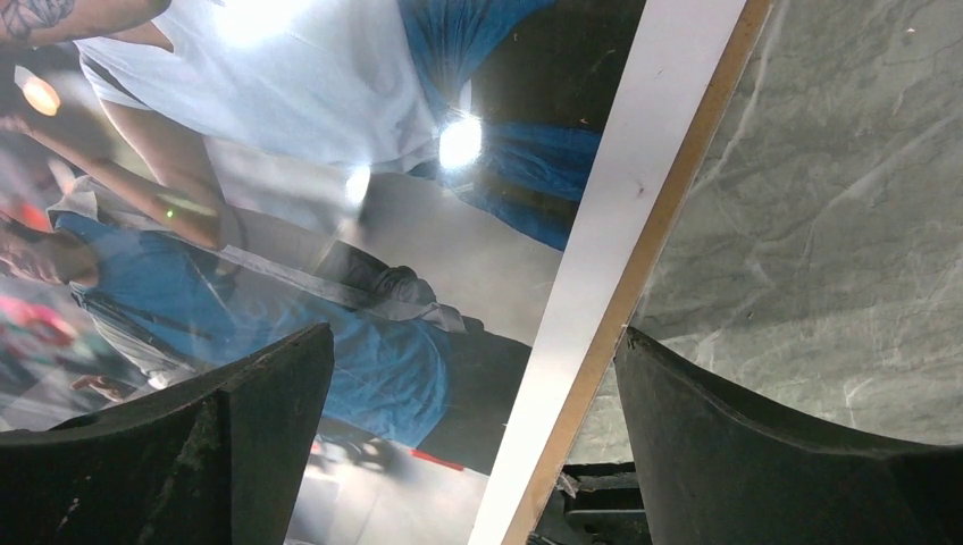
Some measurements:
How far off is the brown board located at [646, 244] from the hand's fingertips?
=> 5.7 centimeters, roughly.
